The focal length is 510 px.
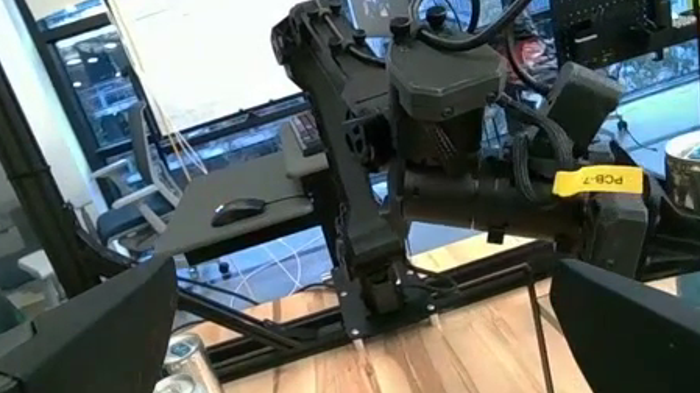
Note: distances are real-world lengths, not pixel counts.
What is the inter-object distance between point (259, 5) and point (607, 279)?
130.64 inches

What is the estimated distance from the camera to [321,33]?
1.607 ft

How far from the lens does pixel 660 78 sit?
3.50 metres

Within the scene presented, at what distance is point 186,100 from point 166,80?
177mm

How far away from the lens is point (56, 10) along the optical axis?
320.4cm

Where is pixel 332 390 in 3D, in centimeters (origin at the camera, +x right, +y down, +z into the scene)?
(-2.1, 23.5, 61.4)

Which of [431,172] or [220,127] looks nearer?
[431,172]

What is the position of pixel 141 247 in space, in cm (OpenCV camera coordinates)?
(-120.0, 29.0, 284.7)

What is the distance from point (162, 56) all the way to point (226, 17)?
1.559ft

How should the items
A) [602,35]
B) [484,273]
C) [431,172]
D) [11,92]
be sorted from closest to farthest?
[431,172]
[11,92]
[484,273]
[602,35]

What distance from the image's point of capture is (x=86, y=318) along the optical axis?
72 millimetres

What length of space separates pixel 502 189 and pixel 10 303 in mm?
1997

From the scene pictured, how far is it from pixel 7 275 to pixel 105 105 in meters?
1.28

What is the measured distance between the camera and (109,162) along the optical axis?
3.48m

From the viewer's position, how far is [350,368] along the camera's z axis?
642 mm

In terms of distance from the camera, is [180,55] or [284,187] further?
[180,55]

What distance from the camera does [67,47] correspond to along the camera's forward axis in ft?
10.75

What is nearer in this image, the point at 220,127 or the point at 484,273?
the point at 484,273

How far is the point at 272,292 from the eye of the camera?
2615 mm

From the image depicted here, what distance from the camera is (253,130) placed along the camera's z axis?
10.790 ft

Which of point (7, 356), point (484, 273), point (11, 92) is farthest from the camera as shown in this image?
point (484, 273)

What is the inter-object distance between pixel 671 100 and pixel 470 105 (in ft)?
12.98

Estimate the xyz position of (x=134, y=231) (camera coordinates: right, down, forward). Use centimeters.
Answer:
(-122.6, 19.9, 282.3)
